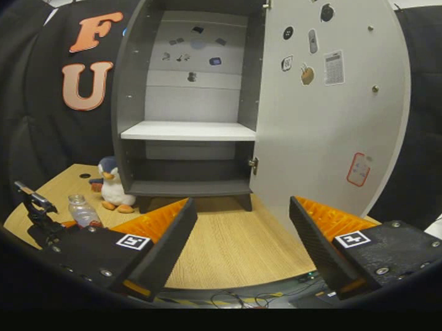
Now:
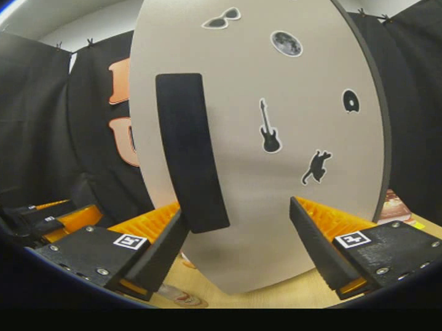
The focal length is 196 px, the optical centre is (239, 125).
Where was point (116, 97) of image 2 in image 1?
[76, 46]
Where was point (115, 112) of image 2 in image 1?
[71, 59]
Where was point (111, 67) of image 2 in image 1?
[82, 22]
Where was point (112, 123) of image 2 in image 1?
[65, 69]
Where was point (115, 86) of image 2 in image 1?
[80, 37]
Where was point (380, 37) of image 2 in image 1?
hidden
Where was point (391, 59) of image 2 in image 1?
hidden
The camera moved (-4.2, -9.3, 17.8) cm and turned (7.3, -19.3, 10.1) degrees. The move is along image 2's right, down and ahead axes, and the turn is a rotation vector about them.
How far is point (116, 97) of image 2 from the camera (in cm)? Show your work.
Match in image 1: (76, 46)
Lens distortion: too large to triangulate
Depth by eye ~ 79.8 cm
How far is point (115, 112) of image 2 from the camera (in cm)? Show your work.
Match in image 1: (71, 59)
Lens distortion: too large to triangulate
Depth by eye ~ 81.1 cm
